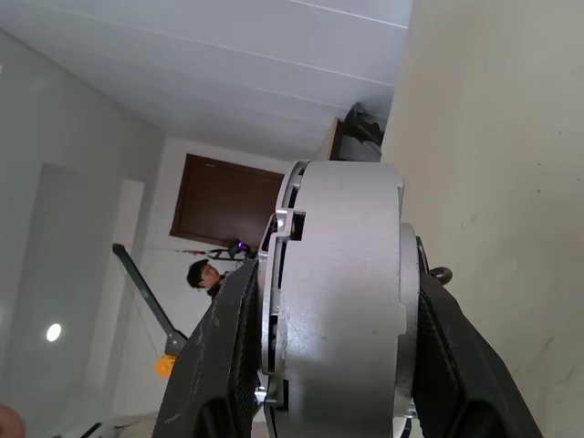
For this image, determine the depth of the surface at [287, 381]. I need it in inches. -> 2.9 in
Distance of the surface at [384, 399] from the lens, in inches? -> 2.8 in
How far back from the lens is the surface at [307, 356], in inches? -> 2.8 in
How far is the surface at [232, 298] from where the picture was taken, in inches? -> 3.0 in
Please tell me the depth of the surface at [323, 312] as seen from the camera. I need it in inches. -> 2.8 in
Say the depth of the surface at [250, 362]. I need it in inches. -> 2.9 in
